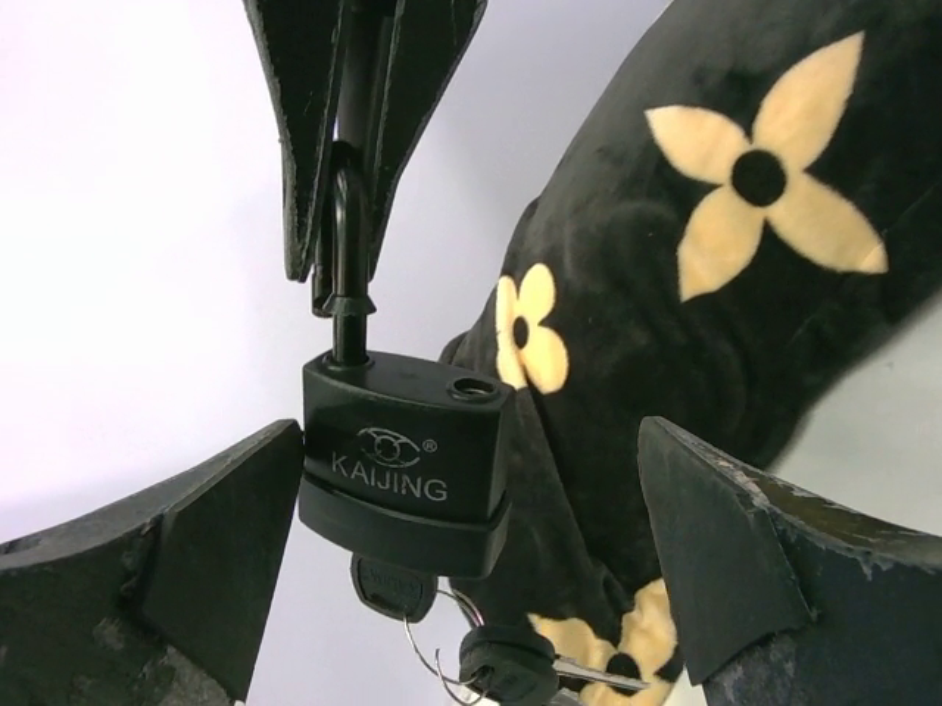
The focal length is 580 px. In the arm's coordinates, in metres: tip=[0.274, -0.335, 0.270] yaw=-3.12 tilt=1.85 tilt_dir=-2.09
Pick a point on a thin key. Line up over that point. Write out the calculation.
Thin key: pixel (586, 675)
Spot straight below the gripper: (470, 426)
Offset right in the picture ≈ -0.194 m (measured parallel to the ground, though from here the point appears right of the landing spot)
Offset up in the picture ≈ 0.182 m (measured parallel to the ground, though from here the point appears below the landing spot)
Picture right, in the arm's axes = (cos(yaw), sin(yaw)) = (cos(-3.12), sin(-3.12)) = (-1.000, -0.022)
Picture up, in the arm's axes = (-sin(yaw), cos(yaw)) = (0.022, -1.000)
Move = offset right * picture right + offset up * picture up = -0.194 * (-1.000, -0.022) + 0.182 * (0.022, -1.000) = (0.198, -0.178) m
Goal = tip + move = (0.274, -0.335) + (0.198, -0.178) = (0.472, -0.513) m
Length of the move = sqrt(0.198^2 + (-0.178)^2) = 0.266 m
Already lined up (within 0.02 m)? 0.266 >= 0.02, so no
